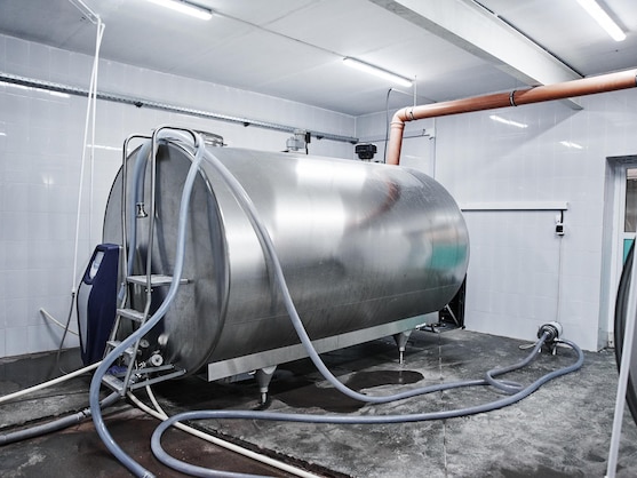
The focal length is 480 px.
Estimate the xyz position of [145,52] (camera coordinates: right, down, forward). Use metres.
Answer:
(-1.49, -1.61, 4.14)

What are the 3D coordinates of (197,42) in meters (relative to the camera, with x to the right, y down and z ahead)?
(-0.99, -1.60, 3.91)

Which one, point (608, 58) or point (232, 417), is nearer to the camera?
point (232, 417)

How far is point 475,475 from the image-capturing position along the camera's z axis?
2.23 m

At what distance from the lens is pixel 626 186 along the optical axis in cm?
458

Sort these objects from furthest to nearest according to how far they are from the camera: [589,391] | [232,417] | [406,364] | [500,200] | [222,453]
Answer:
1. [500,200]
2. [406,364]
3. [589,391]
4. [232,417]
5. [222,453]

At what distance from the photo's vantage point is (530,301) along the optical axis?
15.9 ft

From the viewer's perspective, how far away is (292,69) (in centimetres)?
457

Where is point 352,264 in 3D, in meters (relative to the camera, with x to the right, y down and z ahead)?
(0.22, 0.17, 3.11)

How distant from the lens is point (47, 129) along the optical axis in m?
4.04

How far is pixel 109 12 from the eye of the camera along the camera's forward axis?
3.36 meters

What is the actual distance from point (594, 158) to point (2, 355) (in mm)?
5420

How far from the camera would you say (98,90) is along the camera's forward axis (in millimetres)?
4297

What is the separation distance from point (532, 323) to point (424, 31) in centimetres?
305

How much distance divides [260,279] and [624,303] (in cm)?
176

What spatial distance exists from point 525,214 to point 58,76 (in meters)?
4.54

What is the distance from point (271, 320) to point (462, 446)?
4.02 ft

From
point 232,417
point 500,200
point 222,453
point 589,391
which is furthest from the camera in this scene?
point 500,200

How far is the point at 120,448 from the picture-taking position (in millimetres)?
2332

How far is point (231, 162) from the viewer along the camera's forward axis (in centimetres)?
278

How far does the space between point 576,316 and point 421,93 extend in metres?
2.82

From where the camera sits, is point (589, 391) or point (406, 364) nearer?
point (589, 391)

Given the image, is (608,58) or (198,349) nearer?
(198,349)
